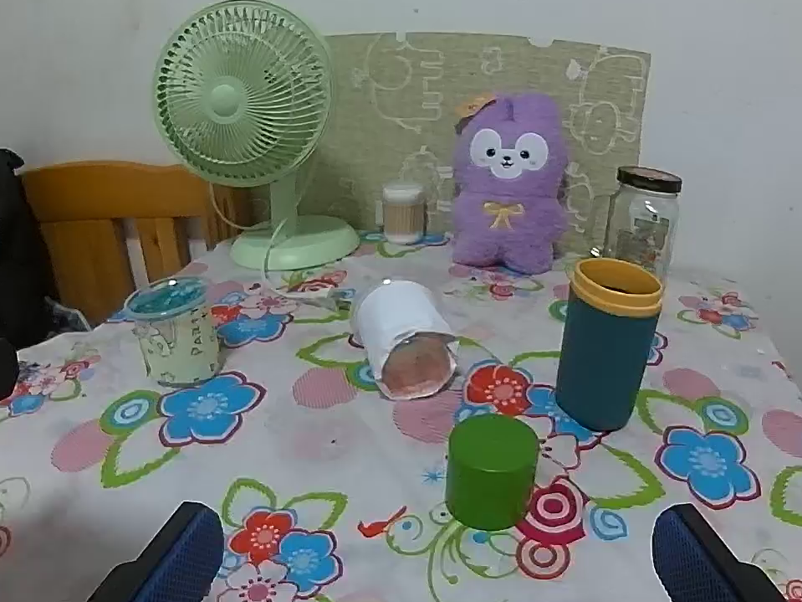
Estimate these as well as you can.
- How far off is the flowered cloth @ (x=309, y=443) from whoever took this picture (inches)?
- 13.3 inches.
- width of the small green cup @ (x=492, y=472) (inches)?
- 1.9 inches.
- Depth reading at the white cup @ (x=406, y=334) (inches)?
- 13.9 inches.
